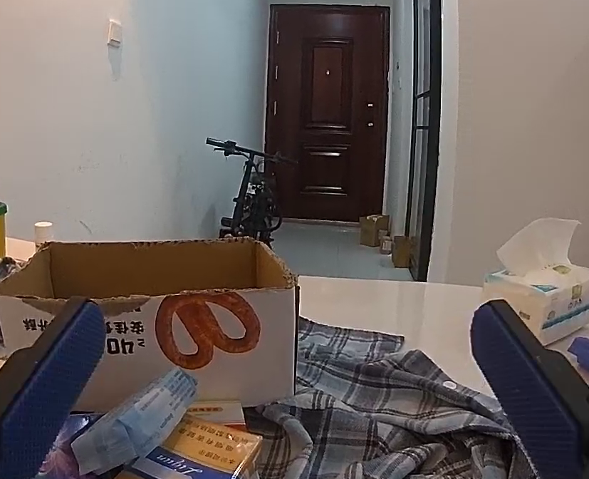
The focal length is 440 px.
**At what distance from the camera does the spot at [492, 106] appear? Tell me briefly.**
Depth: 1.48m.

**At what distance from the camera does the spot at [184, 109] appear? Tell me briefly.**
Depth: 2.14m.

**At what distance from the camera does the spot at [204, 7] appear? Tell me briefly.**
Depth: 2.20m.

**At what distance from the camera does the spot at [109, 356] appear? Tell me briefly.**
Depth: 0.27m.

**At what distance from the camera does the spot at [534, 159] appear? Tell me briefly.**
Depth: 1.50m.

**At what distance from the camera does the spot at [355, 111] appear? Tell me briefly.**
Depth: 4.09m.

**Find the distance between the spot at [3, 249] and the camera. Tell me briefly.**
Looks like 0.56m.

